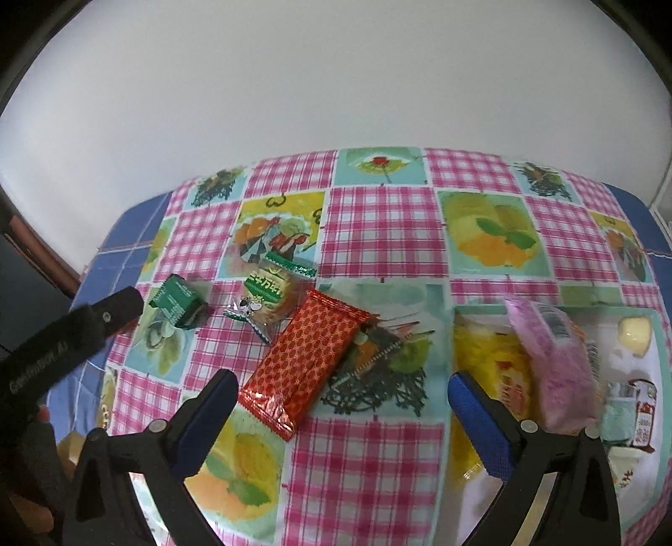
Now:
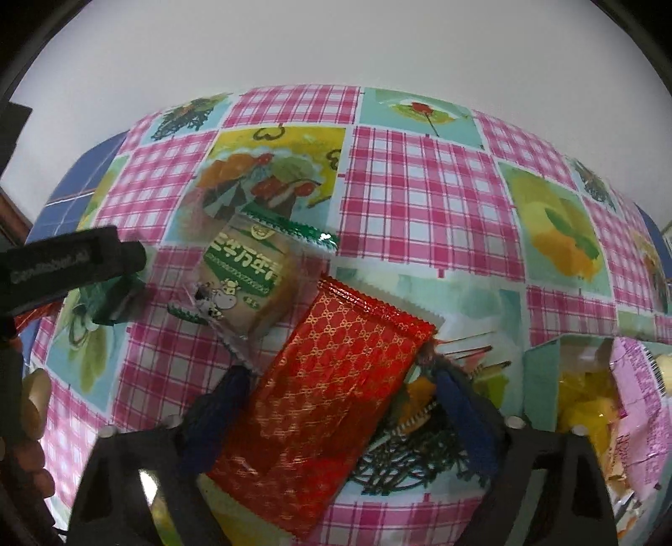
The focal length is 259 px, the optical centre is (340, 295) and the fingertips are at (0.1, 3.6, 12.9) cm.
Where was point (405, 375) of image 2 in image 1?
[355, 338]
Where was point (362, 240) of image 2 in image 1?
[333, 267]
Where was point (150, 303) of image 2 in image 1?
[211, 315]
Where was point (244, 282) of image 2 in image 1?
[266, 296]
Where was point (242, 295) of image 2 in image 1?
[264, 303]
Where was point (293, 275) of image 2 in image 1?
[291, 291]
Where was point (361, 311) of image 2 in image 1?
[328, 306]
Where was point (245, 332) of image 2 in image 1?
[267, 322]
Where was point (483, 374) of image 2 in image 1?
[412, 338]
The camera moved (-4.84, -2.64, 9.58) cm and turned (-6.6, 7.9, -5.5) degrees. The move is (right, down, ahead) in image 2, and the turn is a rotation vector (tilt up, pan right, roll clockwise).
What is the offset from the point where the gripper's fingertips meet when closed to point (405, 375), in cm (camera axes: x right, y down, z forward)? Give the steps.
Match in image 1: (355, 338)
Lens distortion: small
Without the rotation = (355, 338) rotated by (6.6, -7.9, 5.5) degrees = (317, 307)
Disparity in x = 317 − 405 = -88 px
Pixels from centre = 317 − 340 = -23 px
Depth = (focal length × move right − pixels from centre × move ahead) / disparity = (259 × (-4.84) − (-23) × 9.58) / (-88) = (-1253.56 − (-220.34)) / (-88) = -1033.22 / (-88) = 11.7 cm
Right of the camera ≈ 3.1 cm
Down from the camera ≈ 3.8 cm
Offset = (right, down, depth) − fingertips = (3.1, 3.8, 11.7) − (0.1, 3.6, 12.9) = (3.0, 0.2, -1.2) cm
Is that point where the fingertips would close? maybe
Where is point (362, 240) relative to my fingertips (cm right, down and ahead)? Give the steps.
Match in image 1: (333, 267)
Lens distortion: small
Without the rotation = (333, 267) rotated by (6.6, -7.9, 5.5) degrees = (301, 233)
Disparity in x = 301 − 362 = -61 px
Pixels from centre = 301 − 340 = -39 px
Depth = (focal length × move right − pixels from centre × move ahead) / disparity = (259 × (-4.84) − (-39) × 9.58) / (-61) = (-1253.56 − (-373.62)) / (-61) = -879.94 / (-61) = 14.4 cm
Right of the camera = (x − centre x) × depth / focal length = (362 − 340) × 14.4 / 259 = 1.2 cm
Down from the camera = (y − centre y) × depth / focal length = (240 − 295) × 14.4 / 259 = -3.1 cm
Offset = (right, down, depth) − fingertips = (1.2, -3.1, 14.4) − (0.1, 3.6, 12.9) = (1.1, -6.7, 1.5) cm
Is that point where the fingertips would close? no
